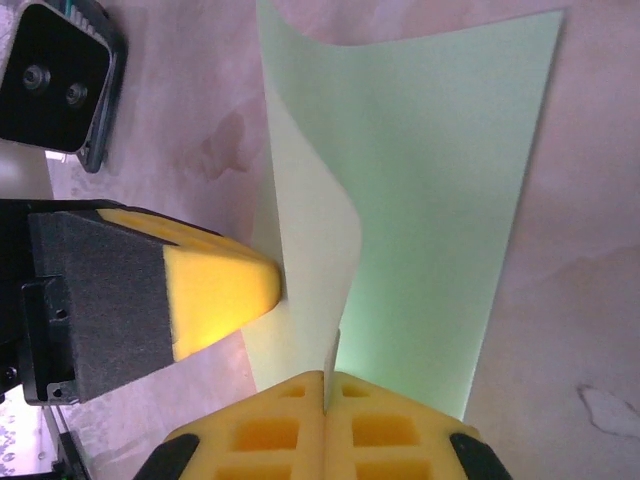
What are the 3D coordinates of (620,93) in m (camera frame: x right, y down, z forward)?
(0.052, -0.026, 0.067)

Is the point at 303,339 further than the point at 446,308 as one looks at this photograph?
Yes

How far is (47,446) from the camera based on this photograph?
629mm

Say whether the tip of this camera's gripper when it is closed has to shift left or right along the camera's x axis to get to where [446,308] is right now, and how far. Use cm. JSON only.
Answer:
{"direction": "right", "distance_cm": 2.9}

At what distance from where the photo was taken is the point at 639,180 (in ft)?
0.21

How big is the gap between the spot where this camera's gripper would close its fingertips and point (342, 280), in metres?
0.04

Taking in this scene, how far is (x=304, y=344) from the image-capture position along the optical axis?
131 mm

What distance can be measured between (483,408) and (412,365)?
0.063 ft

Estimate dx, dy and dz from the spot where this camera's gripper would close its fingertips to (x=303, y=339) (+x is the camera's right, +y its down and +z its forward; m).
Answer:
(-0.006, -0.004, 0.038)

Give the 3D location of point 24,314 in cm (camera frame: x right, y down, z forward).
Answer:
(-9.1, 2.2, 11.9)

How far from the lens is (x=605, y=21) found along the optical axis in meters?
0.07

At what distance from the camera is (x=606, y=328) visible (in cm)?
6.9

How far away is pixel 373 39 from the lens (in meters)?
0.11

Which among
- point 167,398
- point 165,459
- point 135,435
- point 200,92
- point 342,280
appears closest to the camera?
point 165,459

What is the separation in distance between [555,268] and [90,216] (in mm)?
123

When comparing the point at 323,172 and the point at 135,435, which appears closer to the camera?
the point at 323,172

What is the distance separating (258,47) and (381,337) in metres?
0.12

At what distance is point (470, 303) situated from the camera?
88 mm

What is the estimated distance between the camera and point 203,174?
0.19 metres

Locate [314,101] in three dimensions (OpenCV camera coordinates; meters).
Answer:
(-0.002, -0.046, 0.128)

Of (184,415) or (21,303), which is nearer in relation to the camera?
(21,303)

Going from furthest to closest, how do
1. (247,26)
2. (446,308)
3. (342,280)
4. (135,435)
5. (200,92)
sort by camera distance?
1. (135,435)
2. (200,92)
3. (247,26)
4. (342,280)
5. (446,308)

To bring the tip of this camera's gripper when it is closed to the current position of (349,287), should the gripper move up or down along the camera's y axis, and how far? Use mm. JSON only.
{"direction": "up", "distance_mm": 23}

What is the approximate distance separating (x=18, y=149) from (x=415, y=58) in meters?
0.14

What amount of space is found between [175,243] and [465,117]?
0.284ft

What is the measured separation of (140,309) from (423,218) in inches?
3.28

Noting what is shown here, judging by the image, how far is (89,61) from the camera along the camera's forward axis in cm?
14.3
